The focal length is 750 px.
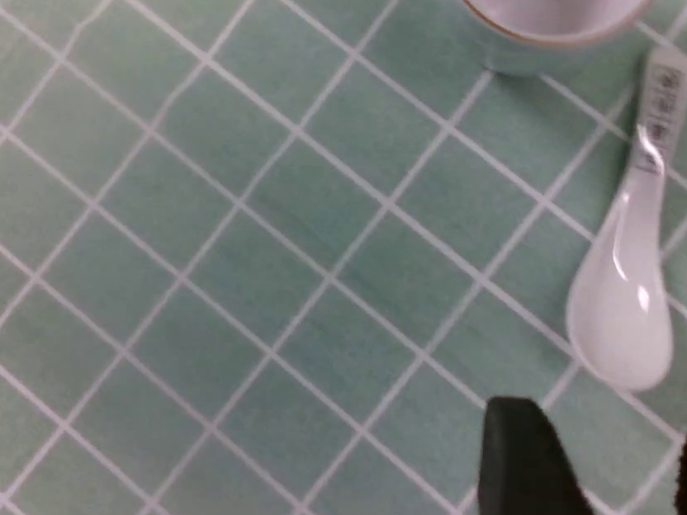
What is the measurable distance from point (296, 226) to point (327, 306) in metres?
0.036

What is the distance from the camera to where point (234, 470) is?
0.308 m

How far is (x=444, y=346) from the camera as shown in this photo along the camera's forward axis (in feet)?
0.998

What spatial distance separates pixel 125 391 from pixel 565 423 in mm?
180

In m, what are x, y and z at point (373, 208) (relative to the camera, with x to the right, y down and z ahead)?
(0.012, -0.020, 0.309)

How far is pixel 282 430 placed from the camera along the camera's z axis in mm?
308

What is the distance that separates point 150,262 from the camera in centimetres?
31.4

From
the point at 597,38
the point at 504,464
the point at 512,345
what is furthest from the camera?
the point at 512,345

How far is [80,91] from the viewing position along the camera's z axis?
0.320m

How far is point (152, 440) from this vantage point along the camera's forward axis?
1.021 ft

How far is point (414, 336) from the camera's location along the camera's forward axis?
0.305 metres

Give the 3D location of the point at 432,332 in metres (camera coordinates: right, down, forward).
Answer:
(0.036, 0.030, 0.305)

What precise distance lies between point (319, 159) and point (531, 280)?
100mm

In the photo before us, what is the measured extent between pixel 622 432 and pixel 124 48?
0.849 feet

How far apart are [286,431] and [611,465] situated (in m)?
0.130

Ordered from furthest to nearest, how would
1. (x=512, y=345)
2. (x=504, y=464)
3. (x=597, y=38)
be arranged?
1. (x=512, y=345)
2. (x=597, y=38)
3. (x=504, y=464)

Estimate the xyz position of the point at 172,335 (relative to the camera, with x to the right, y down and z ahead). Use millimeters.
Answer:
(-71, 33, 312)

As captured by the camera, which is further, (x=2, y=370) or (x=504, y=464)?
(x=2, y=370)

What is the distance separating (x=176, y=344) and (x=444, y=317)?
0.112 meters

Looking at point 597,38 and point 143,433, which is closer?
point 597,38

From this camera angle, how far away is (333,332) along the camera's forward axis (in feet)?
1.009

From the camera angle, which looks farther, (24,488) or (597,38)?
(24,488)

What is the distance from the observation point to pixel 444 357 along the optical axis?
0.998ft
